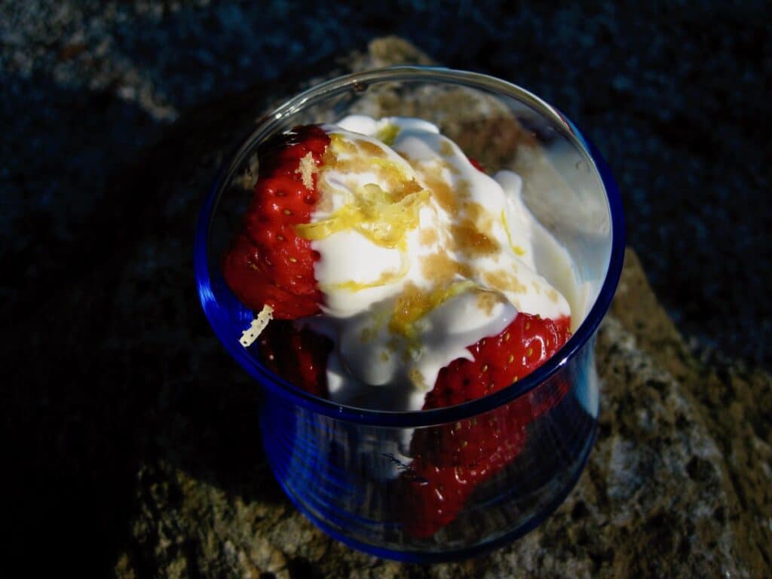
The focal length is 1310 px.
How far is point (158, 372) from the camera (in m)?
0.31
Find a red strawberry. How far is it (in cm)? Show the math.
Location: (483, 434)
Edge pixels: (408, 533), (540, 318)
Apparent size = √((540 - 408)² + (533 - 318)²) = 252 px
Physical size ≈ 4.7 cm
Distance from the camera = focal length · physical size / apparent size = 1310 · 4.7 / 252 = 24.4 cm
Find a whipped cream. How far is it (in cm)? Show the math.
Location: (420, 258)
Edge pixels: (415, 120), (422, 405)
Apparent size = √((422 - 415)² + (405 - 120)²) = 285 px
Physical size ≈ 5.3 cm
Distance from the camera = focal length · physical size / apparent size = 1310 · 5.3 / 285 = 24.4 cm
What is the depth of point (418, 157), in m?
0.26
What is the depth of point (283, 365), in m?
0.25
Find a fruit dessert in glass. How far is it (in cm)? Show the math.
Location: (416, 303)
Edge pixels: (393, 71), (443, 558)
Apparent size = √((443 - 393)² + (558 - 71)²) = 490 px
Physical size ≈ 9.3 cm
Distance from the camera = focal length · physical size / apparent size = 1310 · 9.3 / 490 = 24.9 cm
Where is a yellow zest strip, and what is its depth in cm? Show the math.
Location: (372, 217)
Edge pixels: (295, 229), (427, 201)
Apparent size = √((427 - 295)² + (229 - 201)²) = 135 px
Physical size ≈ 2.5 cm
Distance from the camera = focal length · physical size / apparent size = 1310 · 2.5 / 135 = 24.3 cm
